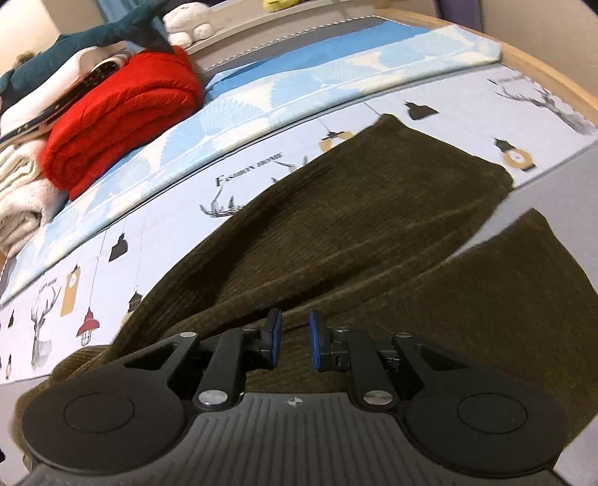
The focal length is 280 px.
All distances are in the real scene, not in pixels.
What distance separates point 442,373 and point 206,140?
0.648 m

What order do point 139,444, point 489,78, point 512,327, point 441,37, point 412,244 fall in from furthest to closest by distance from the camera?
point 441,37, point 489,78, point 412,244, point 512,327, point 139,444

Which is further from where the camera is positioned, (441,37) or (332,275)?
(441,37)

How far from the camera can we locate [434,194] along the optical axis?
313mm

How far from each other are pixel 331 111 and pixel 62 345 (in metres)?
0.743

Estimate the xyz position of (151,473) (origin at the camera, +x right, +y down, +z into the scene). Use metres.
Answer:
(-0.025, 0.038, 0.032)

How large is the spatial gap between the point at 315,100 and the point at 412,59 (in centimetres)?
31.7

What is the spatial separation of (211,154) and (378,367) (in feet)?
1.857

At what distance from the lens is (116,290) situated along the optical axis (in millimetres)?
435

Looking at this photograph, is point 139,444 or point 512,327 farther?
point 512,327

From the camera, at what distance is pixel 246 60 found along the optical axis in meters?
0.912

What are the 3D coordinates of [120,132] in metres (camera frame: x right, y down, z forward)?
(-0.499, -0.348, 0.641)

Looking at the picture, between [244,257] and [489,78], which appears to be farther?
[489,78]

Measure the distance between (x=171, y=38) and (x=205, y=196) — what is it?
3.408 ft

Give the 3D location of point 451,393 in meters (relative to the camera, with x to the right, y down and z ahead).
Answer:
(0.038, 0.034, 0.054)

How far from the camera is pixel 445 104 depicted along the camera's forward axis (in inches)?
16.99

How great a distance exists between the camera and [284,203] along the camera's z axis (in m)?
0.370

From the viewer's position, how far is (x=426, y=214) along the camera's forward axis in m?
0.301

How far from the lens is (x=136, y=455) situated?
0.117ft

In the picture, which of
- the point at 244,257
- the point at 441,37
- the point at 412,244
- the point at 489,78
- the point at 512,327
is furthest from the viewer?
the point at 441,37

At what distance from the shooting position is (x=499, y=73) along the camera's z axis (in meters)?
0.443

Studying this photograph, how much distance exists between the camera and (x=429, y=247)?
0.277 m

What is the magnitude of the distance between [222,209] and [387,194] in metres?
0.262
